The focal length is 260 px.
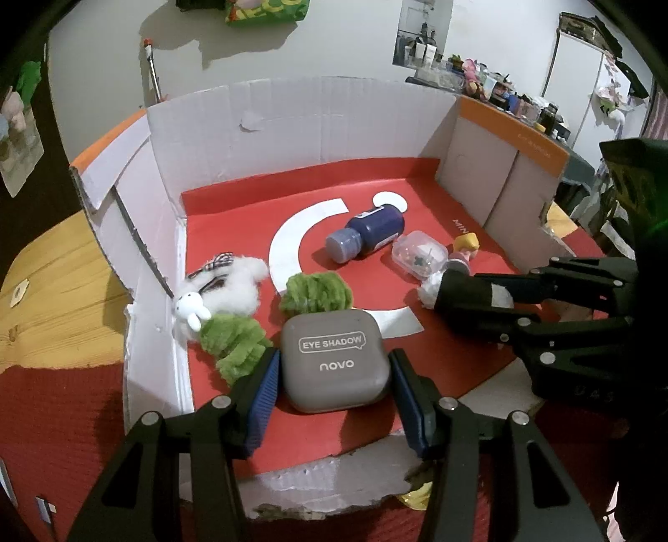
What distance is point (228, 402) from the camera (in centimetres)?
7.2

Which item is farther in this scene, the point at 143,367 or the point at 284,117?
the point at 284,117

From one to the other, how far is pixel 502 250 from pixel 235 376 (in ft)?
0.70

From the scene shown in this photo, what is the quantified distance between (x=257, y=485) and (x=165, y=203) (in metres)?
0.18

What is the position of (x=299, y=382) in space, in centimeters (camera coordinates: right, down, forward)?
(-1.3, 3.5, 9.2)

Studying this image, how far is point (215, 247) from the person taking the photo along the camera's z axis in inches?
6.47

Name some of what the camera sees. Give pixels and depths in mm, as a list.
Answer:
- eye-shadow case (335,361): 98 mm
- white plush bunny (224,287): 119 mm
- cardboard box (317,124): 164 mm

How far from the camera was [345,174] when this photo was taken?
20.5 cm

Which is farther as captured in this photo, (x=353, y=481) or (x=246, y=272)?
(x=246, y=272)

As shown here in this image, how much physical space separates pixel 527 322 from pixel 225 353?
13.8 centimetres

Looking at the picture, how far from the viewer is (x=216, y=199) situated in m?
0.18

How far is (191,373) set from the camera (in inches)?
4.36

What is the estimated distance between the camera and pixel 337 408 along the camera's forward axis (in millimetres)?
95

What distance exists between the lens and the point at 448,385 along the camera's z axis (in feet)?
0.38

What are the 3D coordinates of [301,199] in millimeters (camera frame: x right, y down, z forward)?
(-26, -74, 199)

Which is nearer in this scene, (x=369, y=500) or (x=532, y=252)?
(x=369, y=500)

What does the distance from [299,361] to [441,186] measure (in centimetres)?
22.6

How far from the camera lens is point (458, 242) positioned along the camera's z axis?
0.544 ft
